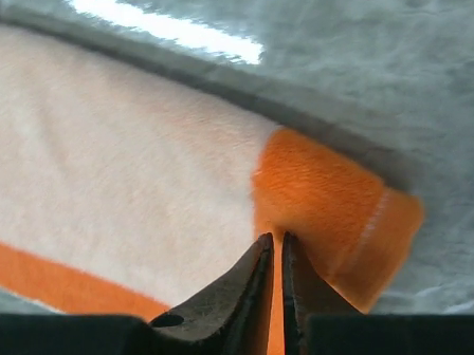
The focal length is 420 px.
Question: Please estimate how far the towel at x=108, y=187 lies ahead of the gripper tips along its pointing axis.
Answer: 3.8 cm.

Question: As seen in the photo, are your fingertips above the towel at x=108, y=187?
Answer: No.

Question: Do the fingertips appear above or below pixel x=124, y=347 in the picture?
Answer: Above.

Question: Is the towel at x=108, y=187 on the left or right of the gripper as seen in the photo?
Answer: Left.

